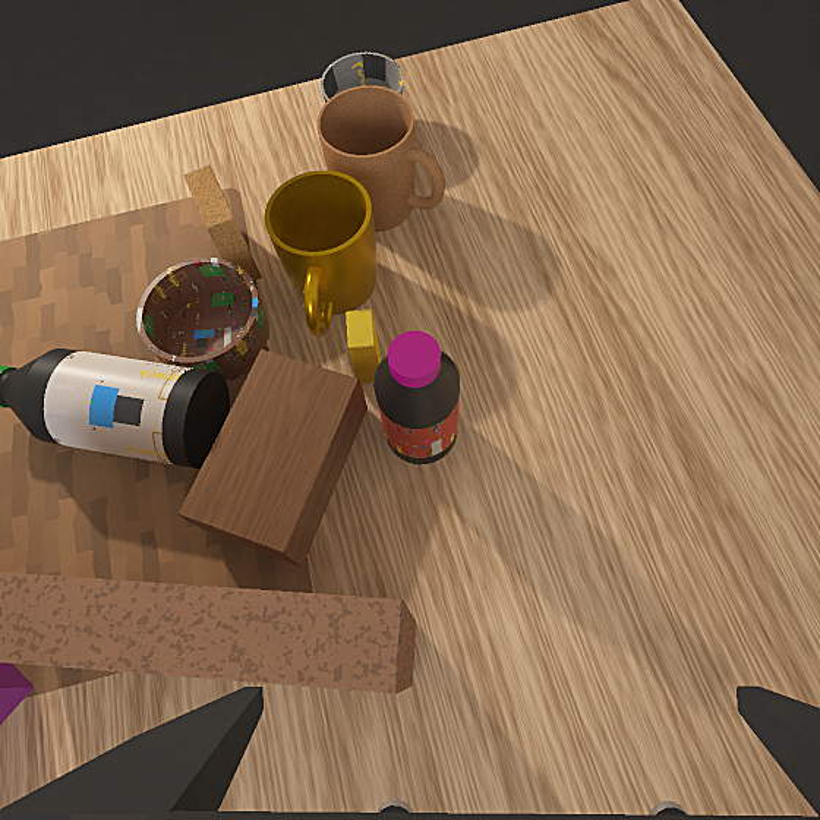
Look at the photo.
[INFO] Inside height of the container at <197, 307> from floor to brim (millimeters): 37
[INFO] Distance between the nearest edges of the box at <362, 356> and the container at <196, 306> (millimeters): 69
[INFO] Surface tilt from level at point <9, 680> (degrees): 90
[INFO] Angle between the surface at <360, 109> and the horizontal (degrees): 89
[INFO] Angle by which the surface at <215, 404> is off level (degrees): 90
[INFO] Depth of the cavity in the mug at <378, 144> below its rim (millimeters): 84
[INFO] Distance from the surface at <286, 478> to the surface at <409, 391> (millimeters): 102
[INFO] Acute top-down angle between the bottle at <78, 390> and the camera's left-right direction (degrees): 11
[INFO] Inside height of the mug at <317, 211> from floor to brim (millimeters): 82
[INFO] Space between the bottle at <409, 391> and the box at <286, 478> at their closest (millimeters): 17
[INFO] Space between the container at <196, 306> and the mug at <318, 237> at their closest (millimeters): 24
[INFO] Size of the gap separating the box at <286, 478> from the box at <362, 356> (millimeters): 16
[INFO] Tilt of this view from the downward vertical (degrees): 23
